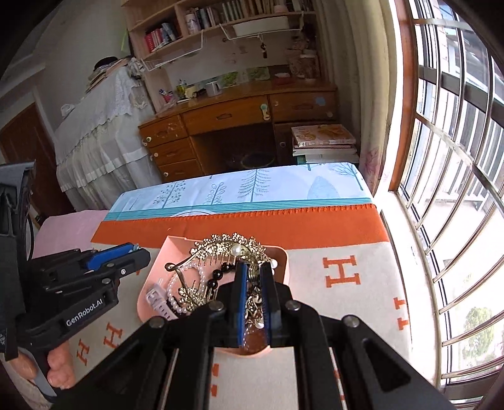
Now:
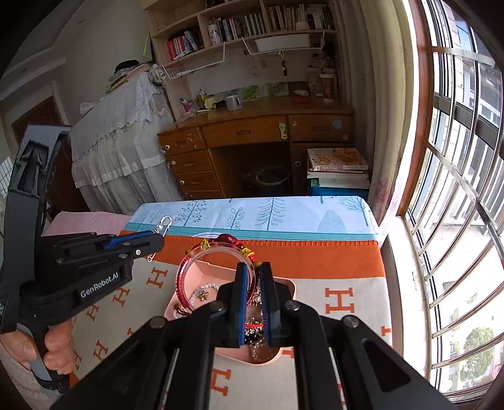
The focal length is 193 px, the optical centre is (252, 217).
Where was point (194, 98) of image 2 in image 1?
[174, 89]
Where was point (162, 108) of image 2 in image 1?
[142, 101]
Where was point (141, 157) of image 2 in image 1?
[123, 152]
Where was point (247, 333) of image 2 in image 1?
hidden
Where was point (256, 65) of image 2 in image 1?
[235, 51]
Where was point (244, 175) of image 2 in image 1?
[229, 162]
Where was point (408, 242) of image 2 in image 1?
[403, 217]
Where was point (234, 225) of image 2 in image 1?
[215, 199]
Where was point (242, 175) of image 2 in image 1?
[226, 162]
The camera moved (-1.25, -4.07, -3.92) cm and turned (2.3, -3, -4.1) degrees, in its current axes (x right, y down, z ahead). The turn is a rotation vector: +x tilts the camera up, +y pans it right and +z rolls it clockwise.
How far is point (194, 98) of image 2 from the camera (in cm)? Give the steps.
Same point in image 1: (174, 89)
Lens distortion: too large to triangulate
Depth by eye ~ 129.9 cm
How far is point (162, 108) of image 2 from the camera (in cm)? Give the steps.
Same point in image 1: (142, 101)
Lens distortion: too large to triangulate
Depth by eye ~ 114.5 cm
